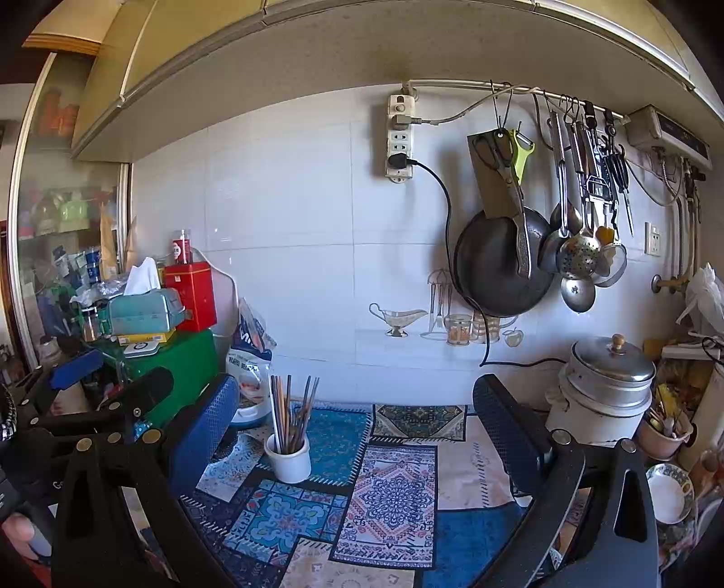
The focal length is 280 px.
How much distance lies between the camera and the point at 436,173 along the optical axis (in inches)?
21.28

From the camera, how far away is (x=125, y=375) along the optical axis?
47.4 cm

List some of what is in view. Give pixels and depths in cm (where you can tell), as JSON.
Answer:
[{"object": "pink bowl", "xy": [663, 434]}, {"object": "white cup", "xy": [288, 458], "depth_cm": 46.6}, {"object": "metal lid", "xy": [607, 360]}, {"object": "black pan", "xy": [497, 267], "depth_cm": 48.5}, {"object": "patterned mat", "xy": [388, 497], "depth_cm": 45.5}]

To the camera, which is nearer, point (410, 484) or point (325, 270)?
point (410, 484)

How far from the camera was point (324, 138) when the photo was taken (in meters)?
0.578

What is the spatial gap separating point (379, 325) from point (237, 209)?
0.476 meters

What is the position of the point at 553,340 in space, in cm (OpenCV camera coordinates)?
(49.1, 10.3, 55.4)

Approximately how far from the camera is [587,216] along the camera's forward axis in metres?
0.393

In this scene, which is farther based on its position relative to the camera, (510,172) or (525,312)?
(525,312)

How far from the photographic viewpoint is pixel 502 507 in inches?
14.75

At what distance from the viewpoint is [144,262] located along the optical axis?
22.88 inches

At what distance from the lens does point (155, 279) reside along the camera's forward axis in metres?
0.603

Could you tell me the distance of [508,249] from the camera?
466 millimetres

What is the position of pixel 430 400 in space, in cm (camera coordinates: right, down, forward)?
(19.7, 26.2, 66.8)

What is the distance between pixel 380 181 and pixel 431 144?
0.471 ft

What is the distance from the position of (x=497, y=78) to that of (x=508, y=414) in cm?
62.8

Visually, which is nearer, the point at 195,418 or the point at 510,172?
the point at 195,418

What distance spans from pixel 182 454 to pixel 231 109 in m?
0.786
